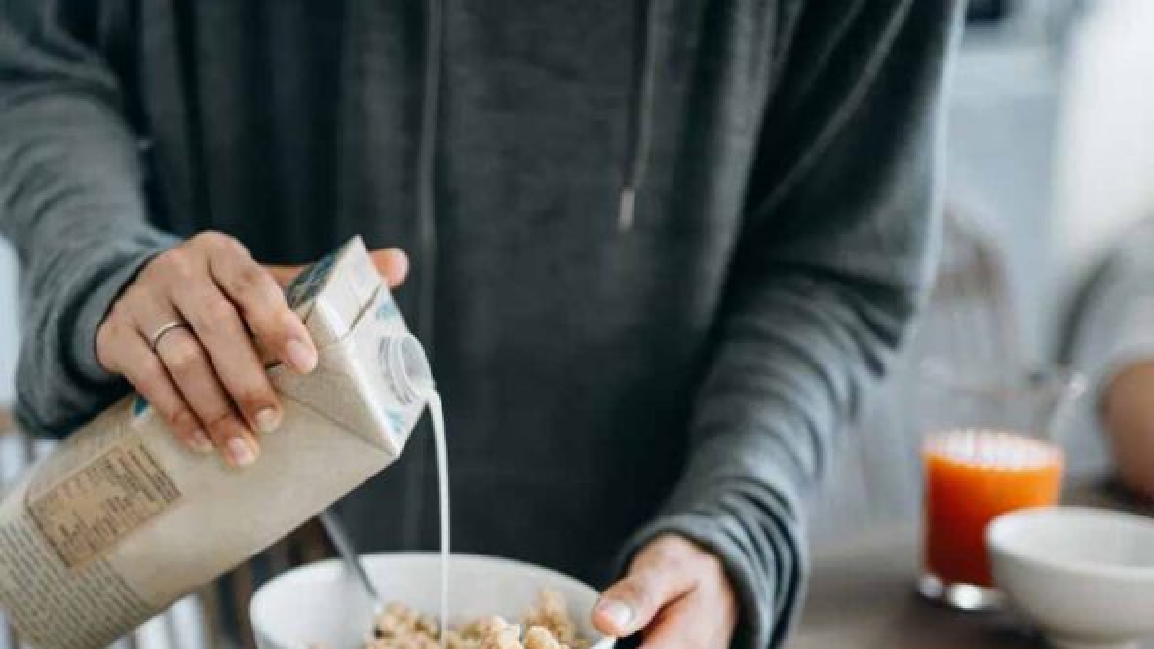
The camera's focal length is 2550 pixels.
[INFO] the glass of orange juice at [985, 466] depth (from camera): 133 centimeters
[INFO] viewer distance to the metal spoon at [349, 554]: 112 centimeters
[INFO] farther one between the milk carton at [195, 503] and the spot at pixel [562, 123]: the spot at pixel [562, 123]
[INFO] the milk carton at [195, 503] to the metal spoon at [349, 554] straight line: 10 centimeters
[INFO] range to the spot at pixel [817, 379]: 128 centimeters
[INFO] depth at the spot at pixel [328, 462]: 103 centimeters
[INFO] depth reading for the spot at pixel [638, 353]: 135 centimeters
